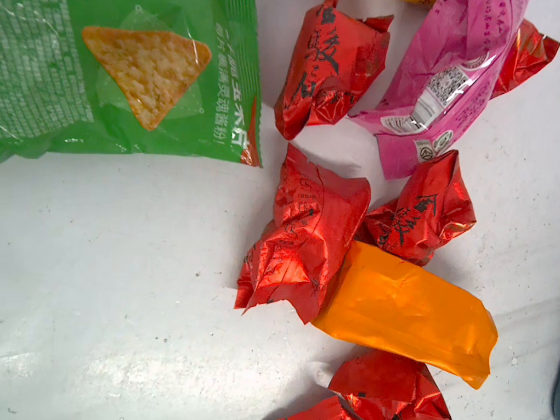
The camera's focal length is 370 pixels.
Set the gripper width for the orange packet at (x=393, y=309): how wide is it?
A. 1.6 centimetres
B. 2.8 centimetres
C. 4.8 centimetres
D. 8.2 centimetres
C
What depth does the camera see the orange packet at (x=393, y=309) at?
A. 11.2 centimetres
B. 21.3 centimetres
B
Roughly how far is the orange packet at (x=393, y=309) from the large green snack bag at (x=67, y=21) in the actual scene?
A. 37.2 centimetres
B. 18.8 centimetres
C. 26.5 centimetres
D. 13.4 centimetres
B
